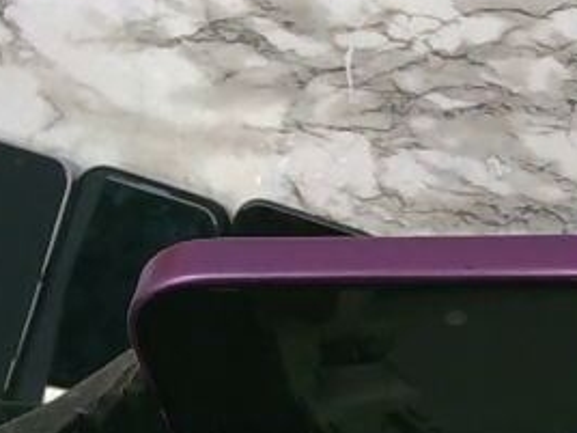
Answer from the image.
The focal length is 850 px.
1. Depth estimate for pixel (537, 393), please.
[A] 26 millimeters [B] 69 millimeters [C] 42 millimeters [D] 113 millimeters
[D] 113 millimeters
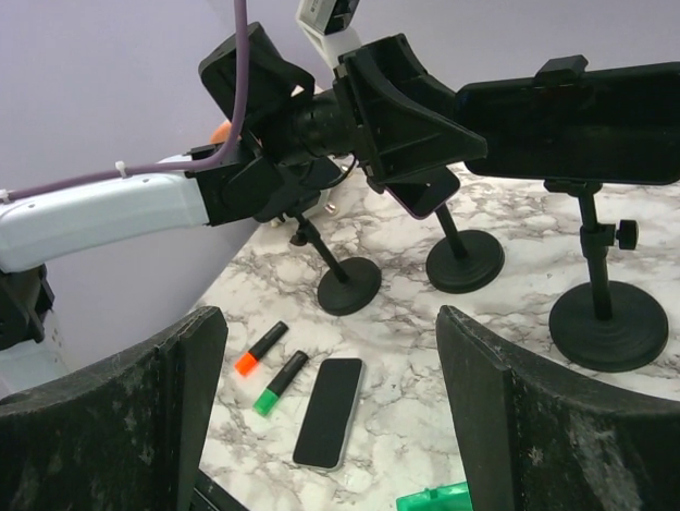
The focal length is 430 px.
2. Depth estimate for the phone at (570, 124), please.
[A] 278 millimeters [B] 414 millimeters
[A] 278 millimeters
